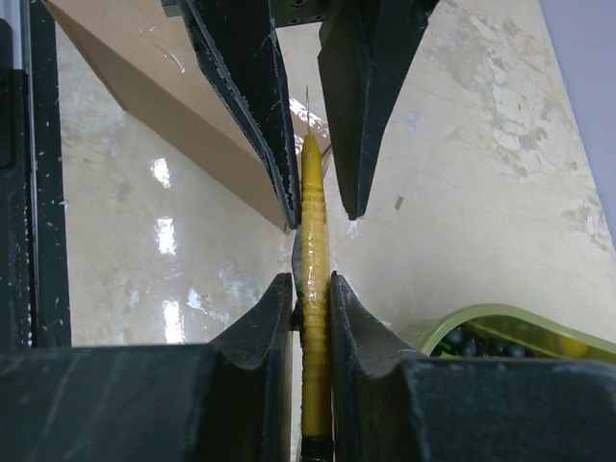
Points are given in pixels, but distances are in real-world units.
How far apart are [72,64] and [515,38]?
0.63 metres

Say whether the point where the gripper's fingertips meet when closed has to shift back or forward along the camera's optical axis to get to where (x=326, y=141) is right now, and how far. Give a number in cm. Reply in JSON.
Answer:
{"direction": "forward", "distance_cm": 15.3}

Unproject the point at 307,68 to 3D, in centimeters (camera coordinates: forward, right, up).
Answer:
(51.8, -1.1, 23.1)

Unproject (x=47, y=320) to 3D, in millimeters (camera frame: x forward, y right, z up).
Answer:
(429, -308, -97)

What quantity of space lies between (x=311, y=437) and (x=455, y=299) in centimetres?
41.2

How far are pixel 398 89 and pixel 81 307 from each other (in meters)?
0.45

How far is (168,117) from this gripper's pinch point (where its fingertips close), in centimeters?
29.3

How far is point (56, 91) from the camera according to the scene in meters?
0.48

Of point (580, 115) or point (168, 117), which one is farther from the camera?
point (580, 115)

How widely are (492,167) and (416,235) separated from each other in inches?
5.86

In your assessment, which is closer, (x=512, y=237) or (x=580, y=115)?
(x=512, y=237)

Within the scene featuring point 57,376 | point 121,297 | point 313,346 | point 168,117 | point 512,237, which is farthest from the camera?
point 512,237

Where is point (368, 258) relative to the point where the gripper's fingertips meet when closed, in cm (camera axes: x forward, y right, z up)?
(32.8, 6.7, -0.9)

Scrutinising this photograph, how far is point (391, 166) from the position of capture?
0.50 m

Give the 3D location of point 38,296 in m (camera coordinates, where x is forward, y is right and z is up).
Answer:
(0.434, -0.322, -0.070)

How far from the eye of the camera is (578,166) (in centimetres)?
53.1

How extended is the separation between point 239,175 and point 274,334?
30.7 centimetres

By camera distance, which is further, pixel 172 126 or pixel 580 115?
pixel 580 115

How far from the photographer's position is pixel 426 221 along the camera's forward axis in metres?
0.49

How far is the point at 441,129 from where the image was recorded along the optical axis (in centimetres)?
52.1

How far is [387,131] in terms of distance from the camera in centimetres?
51.2

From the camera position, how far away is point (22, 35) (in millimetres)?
488

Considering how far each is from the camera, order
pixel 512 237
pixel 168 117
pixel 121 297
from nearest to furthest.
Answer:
pixel 168 117 < pixel 121 297 < pixel 512 237

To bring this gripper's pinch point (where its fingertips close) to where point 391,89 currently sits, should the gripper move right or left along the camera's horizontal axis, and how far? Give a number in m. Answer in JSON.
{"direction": "right", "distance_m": 0.025}

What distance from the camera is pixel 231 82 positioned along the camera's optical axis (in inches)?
4.07

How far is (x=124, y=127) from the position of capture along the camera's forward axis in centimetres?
47.8

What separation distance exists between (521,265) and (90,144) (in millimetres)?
574
